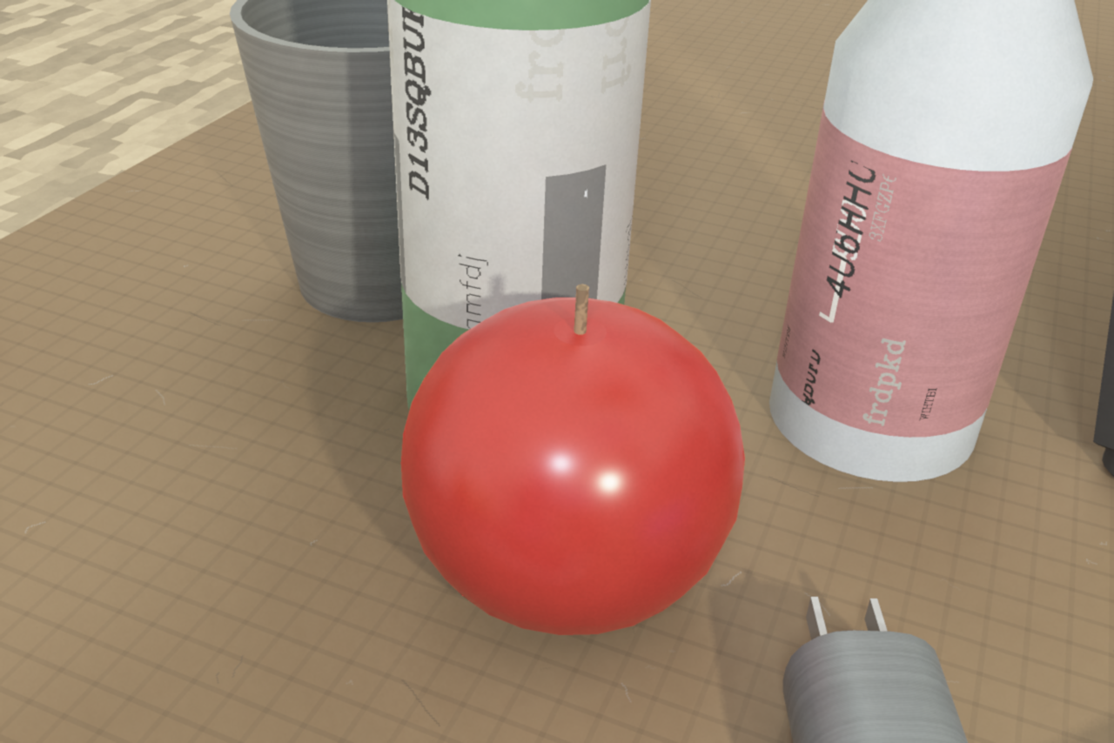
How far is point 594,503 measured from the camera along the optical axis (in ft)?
0.675

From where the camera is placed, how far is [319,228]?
0.327 metres

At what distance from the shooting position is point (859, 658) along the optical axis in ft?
0.688

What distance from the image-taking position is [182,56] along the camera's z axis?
301.3 centimetres

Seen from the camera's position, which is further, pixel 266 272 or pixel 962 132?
pixel 266 272

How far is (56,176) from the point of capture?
7.823 ft

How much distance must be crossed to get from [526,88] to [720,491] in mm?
94

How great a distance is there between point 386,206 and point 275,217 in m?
0.099

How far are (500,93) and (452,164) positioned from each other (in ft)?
0.070

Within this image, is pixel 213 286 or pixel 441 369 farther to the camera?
pixel 213 286

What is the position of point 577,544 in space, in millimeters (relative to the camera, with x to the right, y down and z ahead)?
(4, 32, 207)

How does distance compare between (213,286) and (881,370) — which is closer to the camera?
(881,370)

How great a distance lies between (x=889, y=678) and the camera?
206 mm

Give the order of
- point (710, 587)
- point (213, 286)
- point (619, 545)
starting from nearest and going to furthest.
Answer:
point (619, 545) → point (710, 587) → point (213, 286)

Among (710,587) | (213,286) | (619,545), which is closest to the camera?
(619,545)

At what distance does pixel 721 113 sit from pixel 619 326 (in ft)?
0.992

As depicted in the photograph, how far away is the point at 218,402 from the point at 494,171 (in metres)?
0.116

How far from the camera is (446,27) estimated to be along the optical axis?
23.2 cm

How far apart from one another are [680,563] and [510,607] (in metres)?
0.035

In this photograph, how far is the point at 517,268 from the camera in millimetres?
261

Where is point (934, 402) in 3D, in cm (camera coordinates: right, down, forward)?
(9.5, 0.8, 27.9)

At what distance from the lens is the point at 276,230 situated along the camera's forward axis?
15.53 inches

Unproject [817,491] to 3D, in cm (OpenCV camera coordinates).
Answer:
(6.8, 3.1, 29.0)
